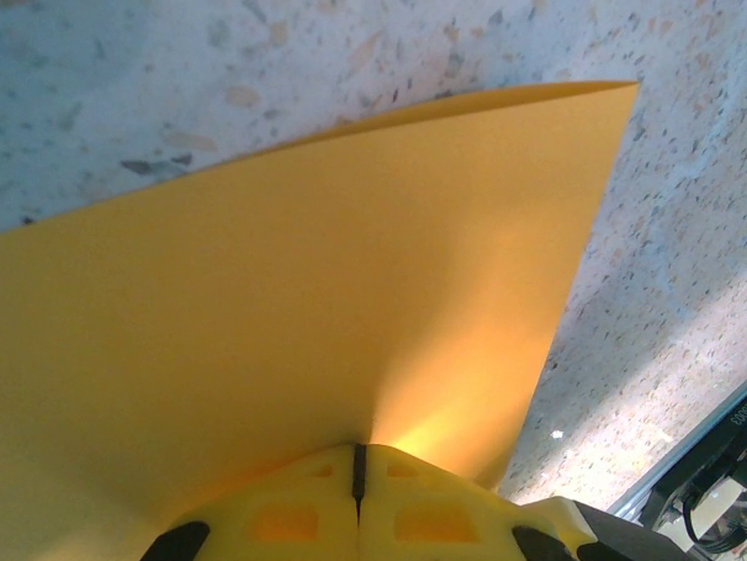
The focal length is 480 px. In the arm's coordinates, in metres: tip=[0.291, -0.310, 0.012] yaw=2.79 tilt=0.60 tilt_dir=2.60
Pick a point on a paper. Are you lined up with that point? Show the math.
Paper: pixel (359, 282)
Where the gripper would land, going straight down: (354, 465)
Gap right in the picture ≈ 0.000 m
Gap up in the picture ≈ 0.044 m
Picture right, in the arm's axes = (cos(yaw), sin(yaw)) = (cos(2.79), sin(2.79)) = (-0.939, 0.344)
Picture up, in the arm's axes = (-sin(yaw), cos(yaw)) = (-0.344, -0.939)
Move = gap right × picture right + gap up × picture up = 0.000 × (-0.939, 0.344) + 0.044 × (-0.344, -0.939) = (-0.015, -0.041) m
Target = tip + move = (0.291, -0.310) + (-0.015, -0.041) = (0.276, -0.351) m
Distance to move = √((-0.015)² + (-0.041)²) = 0.044 m
Lined up (within 0.02 m)? 0.044 ≥ 0.02, so no
